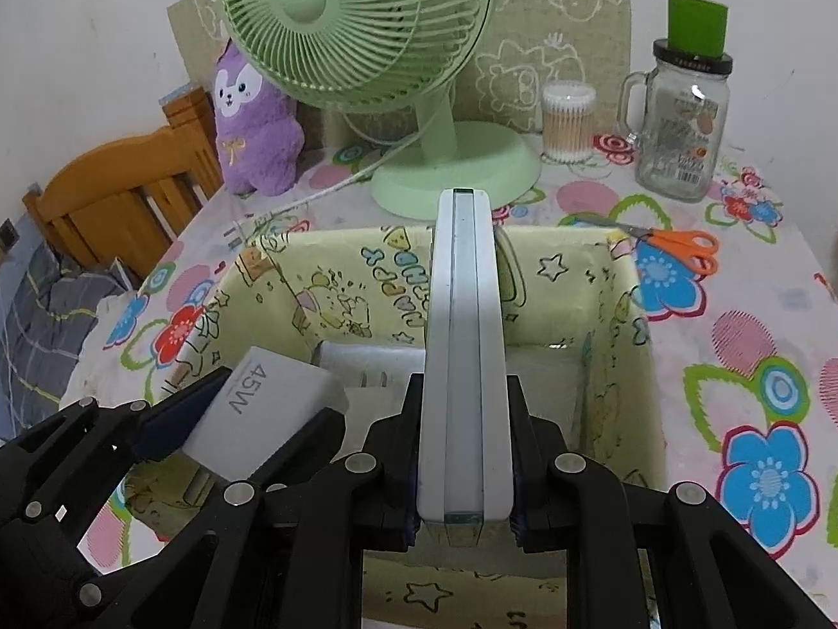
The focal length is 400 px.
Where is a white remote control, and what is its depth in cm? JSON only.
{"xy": [463, 336], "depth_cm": 10.2}
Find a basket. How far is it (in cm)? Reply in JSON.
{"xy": [627, 362], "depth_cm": 12.9}
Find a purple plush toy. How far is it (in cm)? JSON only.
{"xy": [255, 124], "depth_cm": 37.6}
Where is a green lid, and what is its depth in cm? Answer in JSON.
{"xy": [697, 27], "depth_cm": 21.6}
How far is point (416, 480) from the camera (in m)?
0.076
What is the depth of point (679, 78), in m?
0.254
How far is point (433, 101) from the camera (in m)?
0.328
